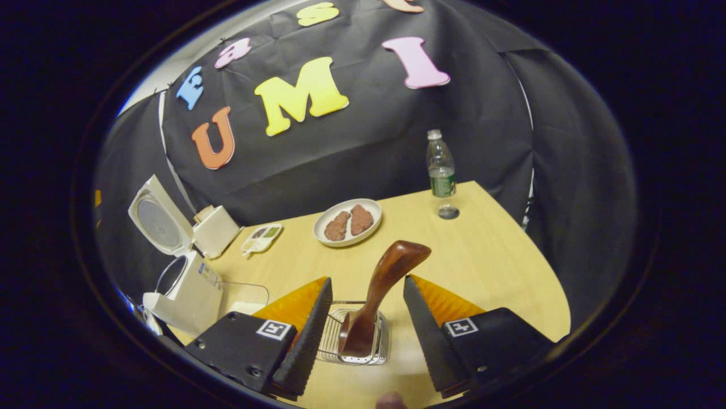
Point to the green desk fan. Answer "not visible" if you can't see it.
not visible
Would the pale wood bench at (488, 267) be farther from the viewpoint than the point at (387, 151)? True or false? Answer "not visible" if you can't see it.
false
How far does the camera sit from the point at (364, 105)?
20.7 in
